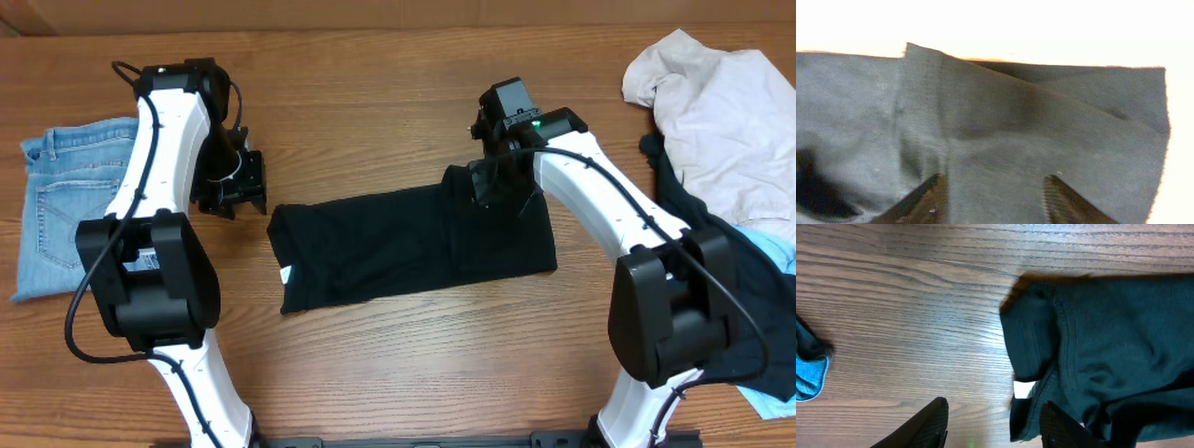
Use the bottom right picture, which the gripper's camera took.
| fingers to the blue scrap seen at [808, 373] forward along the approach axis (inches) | 2.3 |
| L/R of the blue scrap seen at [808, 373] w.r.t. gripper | left |
